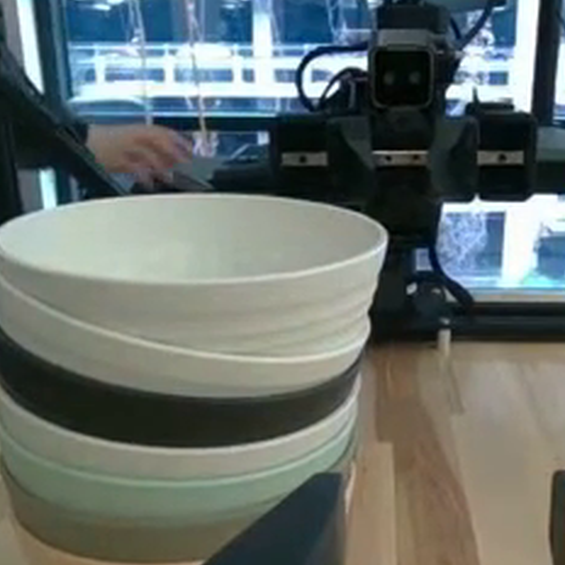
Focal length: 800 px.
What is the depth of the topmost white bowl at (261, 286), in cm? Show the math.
Real span ≈ 12.7 cm
Opposite edges: (1, 273), (376, 273)
Apparent span = 376 − 1 = 375 px
Depth = focal length × real span / apparent span = 800 × 12.7 / 375 = 27.1 cm
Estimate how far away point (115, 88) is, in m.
3.547
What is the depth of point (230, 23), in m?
3.471
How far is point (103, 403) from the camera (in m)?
0.267
